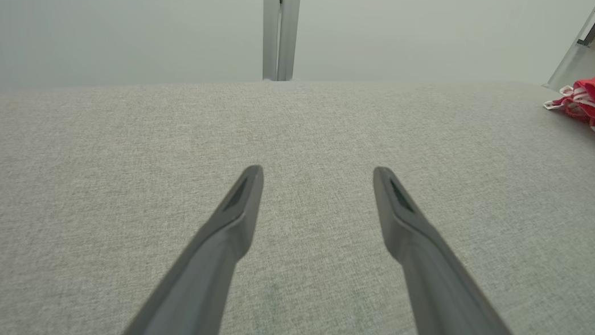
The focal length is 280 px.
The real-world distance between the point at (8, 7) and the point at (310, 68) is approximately 58.9 cm.
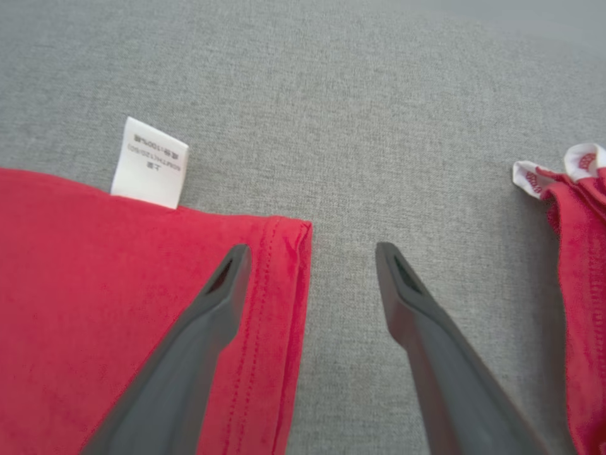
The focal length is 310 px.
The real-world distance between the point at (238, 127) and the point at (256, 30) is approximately 7.6 cm.
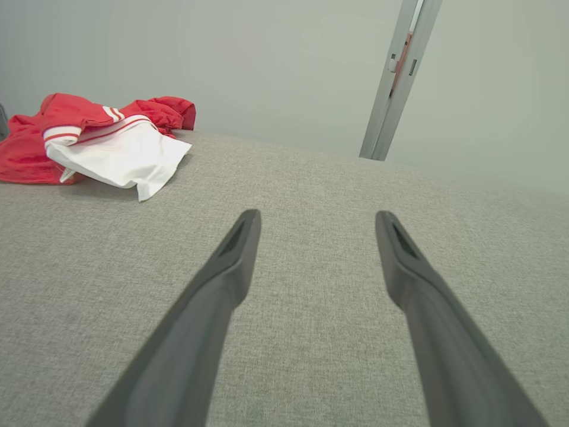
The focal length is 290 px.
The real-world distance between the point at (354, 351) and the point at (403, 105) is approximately 65.9 cm.
